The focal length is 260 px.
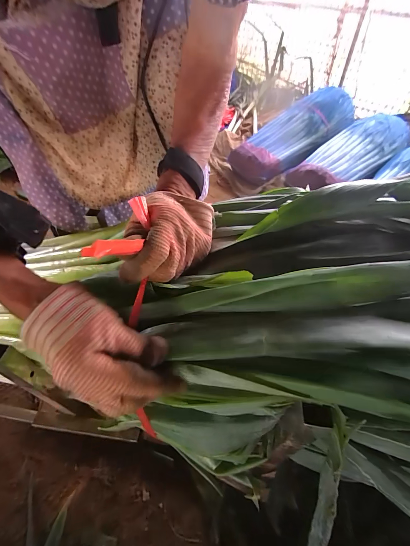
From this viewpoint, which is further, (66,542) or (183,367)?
(66,542)

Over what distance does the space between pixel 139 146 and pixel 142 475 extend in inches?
25.88

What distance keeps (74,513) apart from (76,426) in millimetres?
222

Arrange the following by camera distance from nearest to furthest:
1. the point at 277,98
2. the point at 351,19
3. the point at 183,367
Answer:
the point at 183,367 → the point at 351,19 → the point at 277,98

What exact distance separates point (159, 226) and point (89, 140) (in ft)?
1.018

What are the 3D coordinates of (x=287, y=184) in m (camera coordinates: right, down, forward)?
(0.367, -0.396, 1.166)

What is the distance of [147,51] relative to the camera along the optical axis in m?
0.359

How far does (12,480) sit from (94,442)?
0.543 ft

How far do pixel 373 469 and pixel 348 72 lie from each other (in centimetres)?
191.1

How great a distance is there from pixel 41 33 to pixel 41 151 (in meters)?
0.156

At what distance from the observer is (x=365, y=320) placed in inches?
7.71

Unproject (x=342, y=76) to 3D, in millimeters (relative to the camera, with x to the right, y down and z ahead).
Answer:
(782, -1123, 1497)

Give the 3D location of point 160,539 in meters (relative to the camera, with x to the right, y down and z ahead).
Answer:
(-0.085, 0.509, 0.487)

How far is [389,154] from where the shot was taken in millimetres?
1138

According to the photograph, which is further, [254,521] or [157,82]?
[254,521]

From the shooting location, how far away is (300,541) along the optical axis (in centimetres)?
47.3

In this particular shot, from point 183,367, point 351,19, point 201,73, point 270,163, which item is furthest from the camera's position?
point 351,19

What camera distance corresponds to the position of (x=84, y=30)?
1.028 ft

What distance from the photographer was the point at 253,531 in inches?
19.03

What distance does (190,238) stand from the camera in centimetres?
24.1

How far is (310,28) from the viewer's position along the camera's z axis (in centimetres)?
149.0

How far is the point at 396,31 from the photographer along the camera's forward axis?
1327 mm

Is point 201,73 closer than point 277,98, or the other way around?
point 201,73
